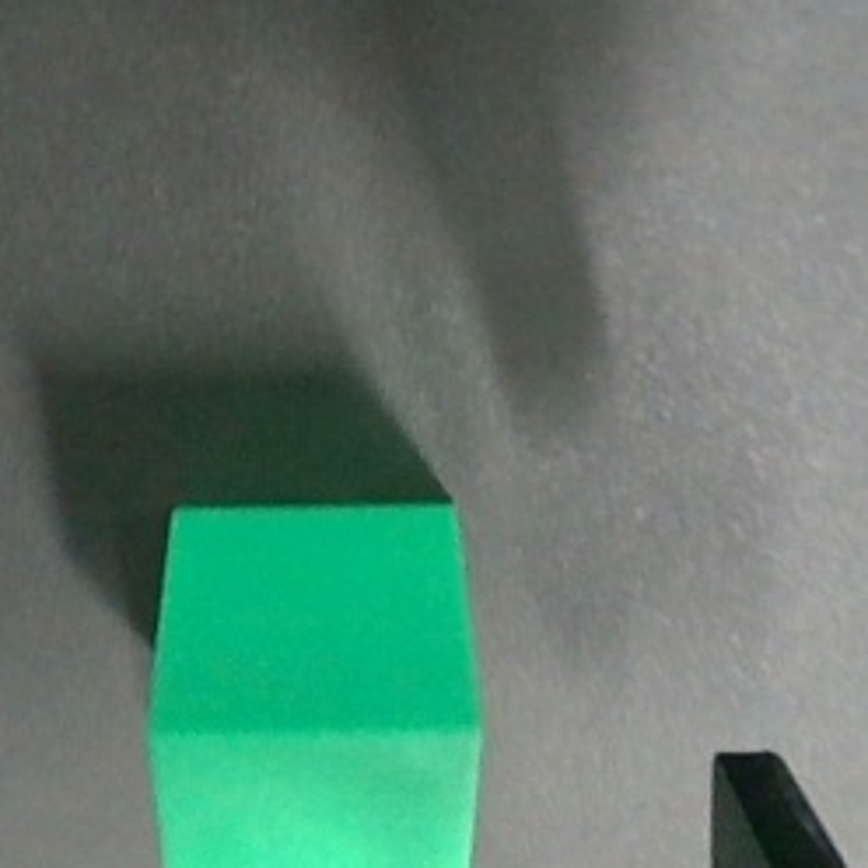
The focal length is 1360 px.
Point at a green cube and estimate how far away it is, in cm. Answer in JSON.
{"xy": [313, 729], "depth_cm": 14.1}
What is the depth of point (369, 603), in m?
0.154
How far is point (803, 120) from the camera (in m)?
0.136
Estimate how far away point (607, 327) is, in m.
0.150
